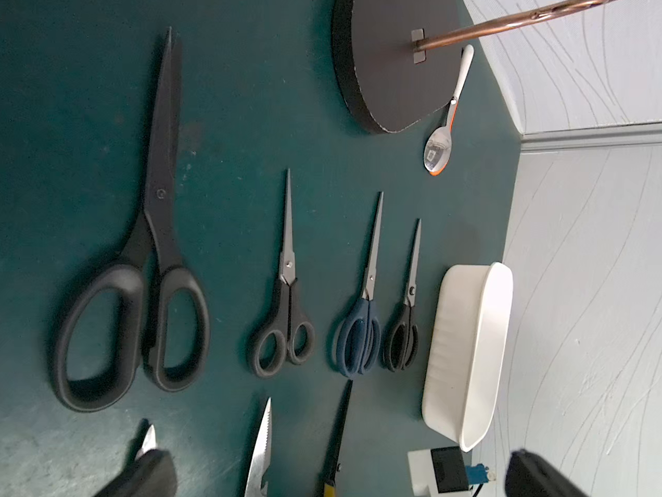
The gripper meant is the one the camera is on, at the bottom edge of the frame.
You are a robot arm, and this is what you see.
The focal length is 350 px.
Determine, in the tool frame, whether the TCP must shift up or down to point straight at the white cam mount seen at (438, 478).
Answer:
down
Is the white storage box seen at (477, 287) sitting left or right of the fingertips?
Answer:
right
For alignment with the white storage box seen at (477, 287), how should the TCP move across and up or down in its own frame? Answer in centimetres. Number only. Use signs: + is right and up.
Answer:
[17.5, -13.1]
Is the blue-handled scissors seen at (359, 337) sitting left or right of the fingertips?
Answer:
right
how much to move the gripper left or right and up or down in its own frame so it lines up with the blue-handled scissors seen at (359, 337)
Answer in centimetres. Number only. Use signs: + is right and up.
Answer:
[1.7, -11.2]
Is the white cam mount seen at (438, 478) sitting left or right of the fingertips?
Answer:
right
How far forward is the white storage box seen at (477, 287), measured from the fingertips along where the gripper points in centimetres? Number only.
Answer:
33.3
